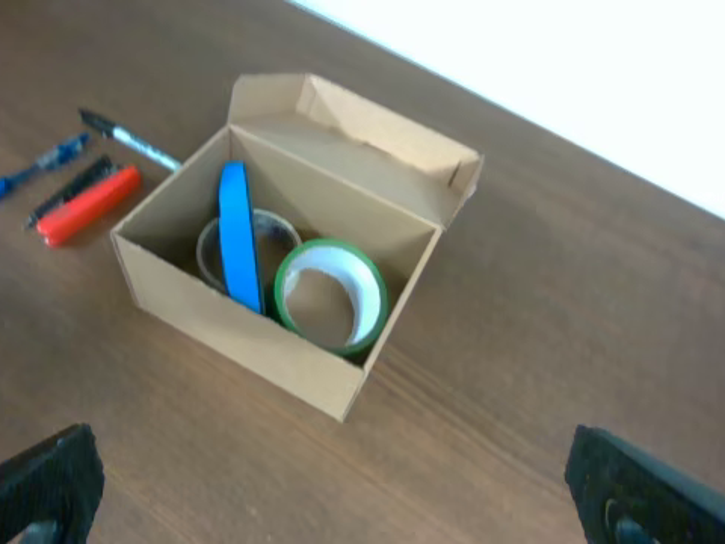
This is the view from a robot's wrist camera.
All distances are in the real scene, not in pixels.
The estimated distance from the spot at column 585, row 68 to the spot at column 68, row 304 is 58.8 cm.
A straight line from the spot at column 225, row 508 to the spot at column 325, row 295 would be 18.3 cm long.
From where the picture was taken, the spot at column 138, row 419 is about 35.0 cm away.
